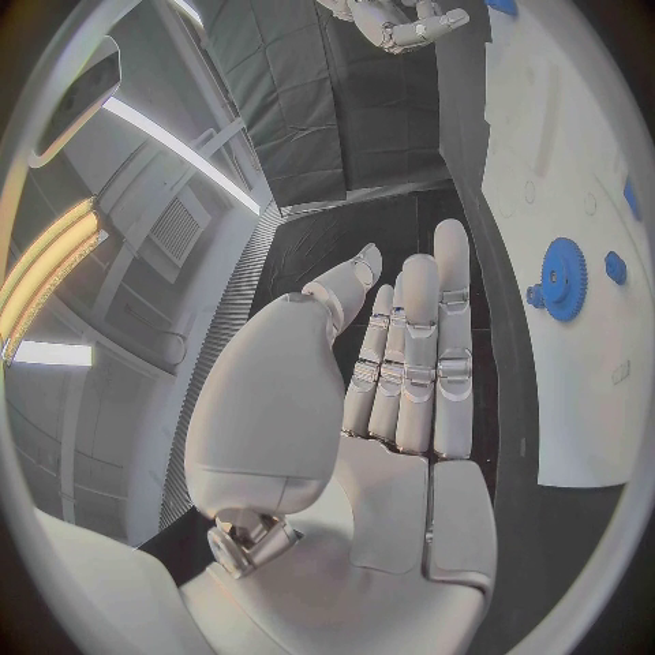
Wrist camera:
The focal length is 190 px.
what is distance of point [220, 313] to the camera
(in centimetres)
129.3cm.
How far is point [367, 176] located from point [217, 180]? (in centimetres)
119.1cm.
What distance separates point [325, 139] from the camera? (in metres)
0.865m.
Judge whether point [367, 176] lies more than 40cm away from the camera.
Yes.
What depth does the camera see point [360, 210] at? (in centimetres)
107.6cm.
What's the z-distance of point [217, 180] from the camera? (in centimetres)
117.2cm.
